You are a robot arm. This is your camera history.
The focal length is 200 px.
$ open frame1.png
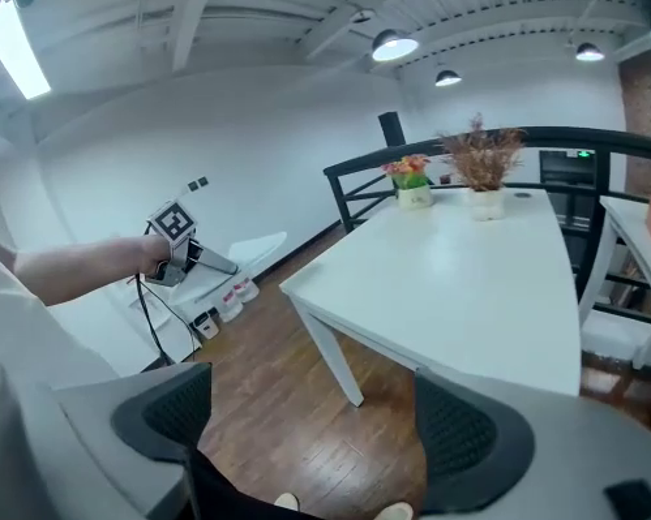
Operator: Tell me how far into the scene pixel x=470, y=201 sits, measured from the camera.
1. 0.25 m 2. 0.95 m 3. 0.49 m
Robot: 3.
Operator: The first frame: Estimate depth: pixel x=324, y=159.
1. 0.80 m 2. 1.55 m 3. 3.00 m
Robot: 3.
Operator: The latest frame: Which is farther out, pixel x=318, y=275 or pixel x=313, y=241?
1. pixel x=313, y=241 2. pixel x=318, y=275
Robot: 1.
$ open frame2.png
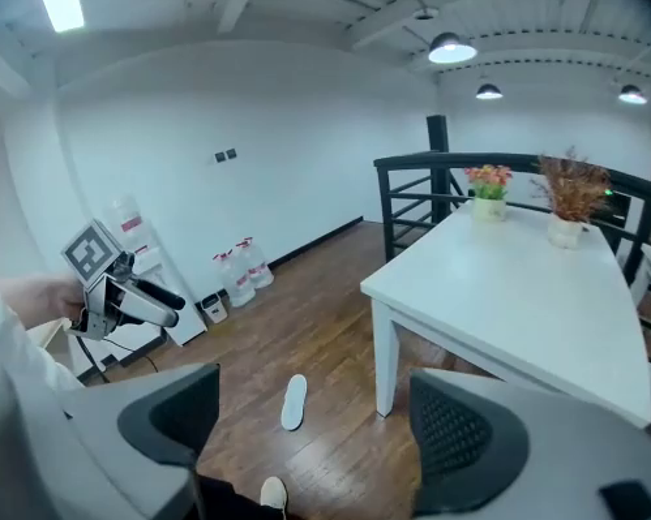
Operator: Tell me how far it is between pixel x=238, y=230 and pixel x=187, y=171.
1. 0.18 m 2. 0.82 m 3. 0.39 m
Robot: 2.
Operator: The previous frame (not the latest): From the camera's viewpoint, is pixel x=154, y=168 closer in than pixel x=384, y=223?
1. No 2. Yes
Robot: 1.
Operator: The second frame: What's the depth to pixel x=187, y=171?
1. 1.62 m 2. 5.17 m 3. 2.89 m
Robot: 1.
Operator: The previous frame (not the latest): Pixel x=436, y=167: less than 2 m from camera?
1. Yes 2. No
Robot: 2.
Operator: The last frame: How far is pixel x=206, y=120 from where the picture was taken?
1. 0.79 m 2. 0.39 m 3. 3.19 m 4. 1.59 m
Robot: 4.
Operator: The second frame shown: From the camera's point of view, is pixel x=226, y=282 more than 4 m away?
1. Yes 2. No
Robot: 2.
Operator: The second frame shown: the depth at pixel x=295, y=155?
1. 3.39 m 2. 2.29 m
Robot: 2.
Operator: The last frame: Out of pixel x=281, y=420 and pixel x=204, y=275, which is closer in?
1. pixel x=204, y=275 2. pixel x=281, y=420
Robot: 2.
